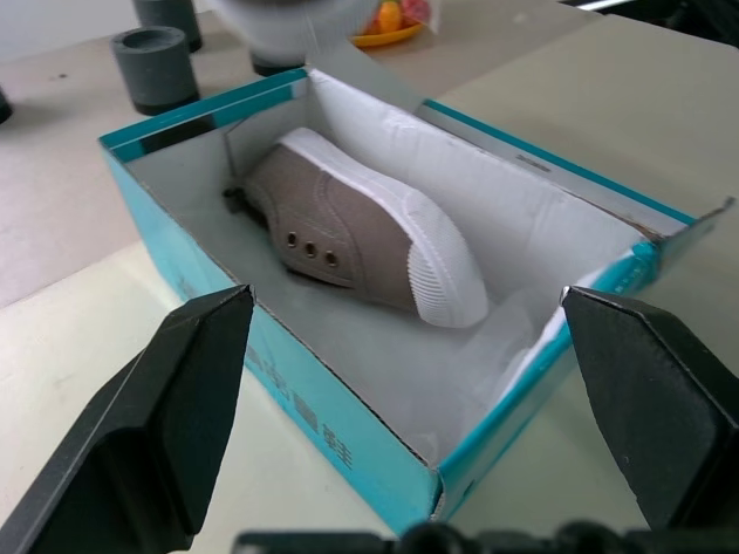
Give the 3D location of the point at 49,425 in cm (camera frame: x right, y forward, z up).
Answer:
(-12.4, 17.7, -5.8)

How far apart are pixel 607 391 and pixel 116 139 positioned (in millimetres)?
197

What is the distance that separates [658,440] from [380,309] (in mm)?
146

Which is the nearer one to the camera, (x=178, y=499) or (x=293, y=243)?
(x=178, y=499)

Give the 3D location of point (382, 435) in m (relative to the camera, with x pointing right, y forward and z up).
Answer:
(0.003, 0.110, -0.038)

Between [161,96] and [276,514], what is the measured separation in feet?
0.98

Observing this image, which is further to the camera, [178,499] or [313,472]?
[313,472]

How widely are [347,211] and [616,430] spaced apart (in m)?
0.14

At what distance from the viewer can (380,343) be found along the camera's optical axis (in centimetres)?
19.5

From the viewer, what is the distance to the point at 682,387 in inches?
2.56

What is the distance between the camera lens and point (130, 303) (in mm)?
219

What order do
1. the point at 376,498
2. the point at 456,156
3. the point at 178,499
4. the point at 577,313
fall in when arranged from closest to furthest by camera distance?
the point at 178,499
the point at 577,313
the point at 376,498
the point at 456,156

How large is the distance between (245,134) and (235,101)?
0.02 m

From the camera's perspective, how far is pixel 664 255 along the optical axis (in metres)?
0.17

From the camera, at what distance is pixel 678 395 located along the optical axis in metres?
0.07

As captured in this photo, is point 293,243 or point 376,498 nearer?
point 376,498

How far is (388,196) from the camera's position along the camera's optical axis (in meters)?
0.20

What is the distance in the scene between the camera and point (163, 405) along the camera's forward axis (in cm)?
6.1

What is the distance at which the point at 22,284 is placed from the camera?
226mm

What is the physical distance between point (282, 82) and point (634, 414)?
0.22 m

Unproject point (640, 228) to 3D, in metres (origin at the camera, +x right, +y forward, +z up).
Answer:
(0.096, 0.162, 0.017)

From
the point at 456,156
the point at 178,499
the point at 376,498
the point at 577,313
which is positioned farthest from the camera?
the point at 456,156

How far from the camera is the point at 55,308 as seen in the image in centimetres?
21.6
